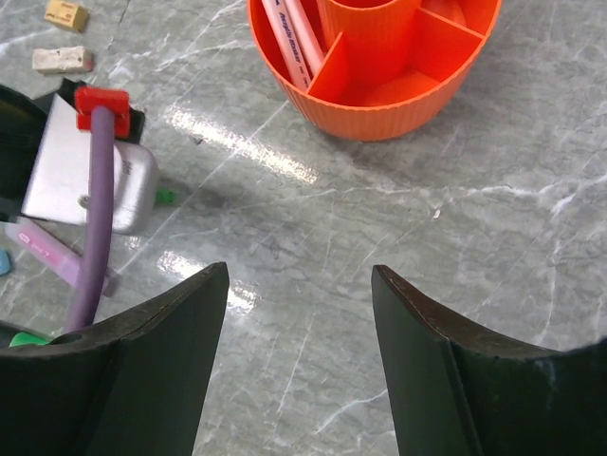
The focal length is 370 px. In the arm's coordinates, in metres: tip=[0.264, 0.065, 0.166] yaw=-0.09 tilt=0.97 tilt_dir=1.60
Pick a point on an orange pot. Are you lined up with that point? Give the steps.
Orange pot: pixel (399, 57)
Going straight down, the gripper lands at: (339, 264)
Gap right in the picture ~ 0.048 m
Gap up in the picture ~ 0.139 m
Picture right, in the arm's axes = (cos(yaw), sin(yaw)) = (cos(-0.09), sin(-0.09)) = (0.996, -0.090)
Picture up, in the arm's axes = (-sin(yaw), cos(yaw)) = (0.090, 0.996)
Move = gap right * picture right + gap up * picture up = 0.048 * (0.996, -0.090) + 0.139 * (0.090, 0.996) = (0.060, 0.134) m
Target = tip + move = (0.264, 0.065) + (0.060, 0.134) = (0.324, 0.199) m
Distance to move = sqrt(0.060**2 + 0.134**2) = 0.147 m
Lined up (within 0.02 m)? 0.147 >= 0.02, so no
